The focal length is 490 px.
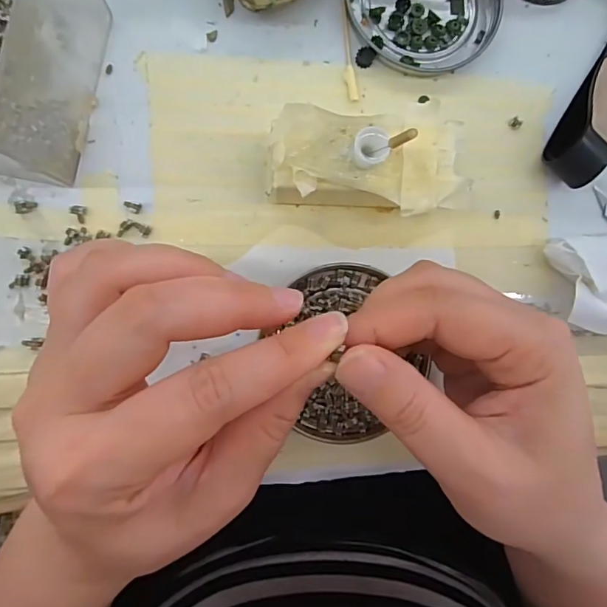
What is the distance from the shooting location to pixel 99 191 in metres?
0.226

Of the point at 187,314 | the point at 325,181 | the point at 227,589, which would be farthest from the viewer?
the point at 227,589

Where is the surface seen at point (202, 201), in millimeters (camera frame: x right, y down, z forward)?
(-47, -48, 228)

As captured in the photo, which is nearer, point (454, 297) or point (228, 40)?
point (454, 297)

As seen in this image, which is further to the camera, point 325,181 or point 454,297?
point 325,181

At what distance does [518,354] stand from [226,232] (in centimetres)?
13.9

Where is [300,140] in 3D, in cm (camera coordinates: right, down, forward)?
(-0.1, -6.7, 19.6)

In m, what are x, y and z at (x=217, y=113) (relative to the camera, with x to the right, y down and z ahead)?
(-0.041, -0.091, 0.229)

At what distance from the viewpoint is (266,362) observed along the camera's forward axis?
13.9 cm

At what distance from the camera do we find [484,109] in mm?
236

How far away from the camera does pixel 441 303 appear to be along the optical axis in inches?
6.04

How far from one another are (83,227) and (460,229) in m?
0.177

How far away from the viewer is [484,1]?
0.773 feet

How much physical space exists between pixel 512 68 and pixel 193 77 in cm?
16.1

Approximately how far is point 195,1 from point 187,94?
4.6cm

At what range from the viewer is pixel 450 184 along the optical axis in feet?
0.664

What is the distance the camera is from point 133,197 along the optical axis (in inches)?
8.91

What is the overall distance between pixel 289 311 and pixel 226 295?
0.072ft

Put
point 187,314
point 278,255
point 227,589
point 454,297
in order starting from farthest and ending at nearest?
point 227,589, point 278,255, point 454,297, point 187,314

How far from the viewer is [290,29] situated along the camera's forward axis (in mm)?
231

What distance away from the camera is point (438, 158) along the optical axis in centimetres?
20.0

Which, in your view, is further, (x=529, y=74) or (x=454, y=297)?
(x=529, y=74)

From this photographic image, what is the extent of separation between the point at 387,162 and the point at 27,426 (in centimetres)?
15.6
